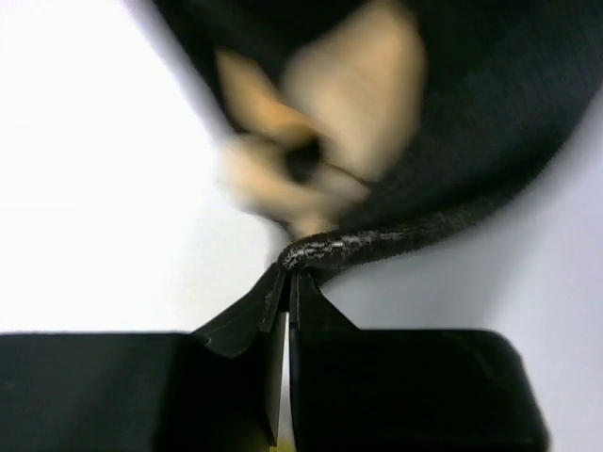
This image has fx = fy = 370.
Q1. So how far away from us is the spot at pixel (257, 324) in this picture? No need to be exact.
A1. 8 centimeters

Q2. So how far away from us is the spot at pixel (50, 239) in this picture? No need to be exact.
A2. 26 centimeters

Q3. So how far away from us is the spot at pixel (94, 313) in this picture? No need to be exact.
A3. 25 centimeters

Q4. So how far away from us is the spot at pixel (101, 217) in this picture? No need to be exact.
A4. 24 centimeters

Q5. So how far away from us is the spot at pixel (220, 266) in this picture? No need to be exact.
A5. 21 centimeters

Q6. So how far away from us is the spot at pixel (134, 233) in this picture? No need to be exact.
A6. 23 centimeters

